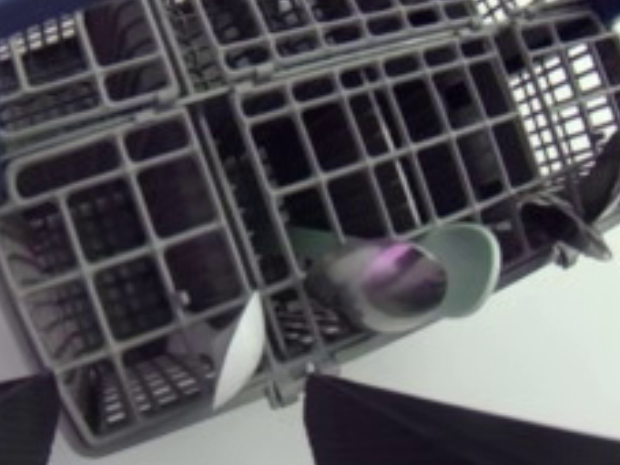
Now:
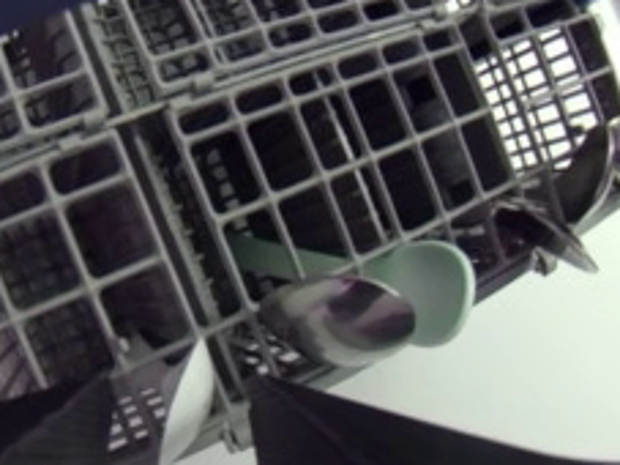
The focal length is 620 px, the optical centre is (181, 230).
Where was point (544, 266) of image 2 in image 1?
[565, 260]
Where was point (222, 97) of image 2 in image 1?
[280, 85]
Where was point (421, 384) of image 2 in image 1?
[444, 374]
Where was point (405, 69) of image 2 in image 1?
[444, 72]
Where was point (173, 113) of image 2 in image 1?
[237, 96]
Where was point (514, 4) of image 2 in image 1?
[545, 19]
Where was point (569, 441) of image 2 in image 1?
hidden
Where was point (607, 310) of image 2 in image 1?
out of view
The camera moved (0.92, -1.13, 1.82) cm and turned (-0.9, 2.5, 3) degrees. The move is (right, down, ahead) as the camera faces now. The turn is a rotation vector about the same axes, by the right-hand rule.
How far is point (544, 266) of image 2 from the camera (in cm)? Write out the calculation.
In image 1: (565, 260)
Lens distortion: too large to triangulate
Depth ≈ 15.3 cm
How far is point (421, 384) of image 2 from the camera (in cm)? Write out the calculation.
In image 1: (444, 374)
Lens distortion: too large to triangulate
Depth ≈ 27.4 cm
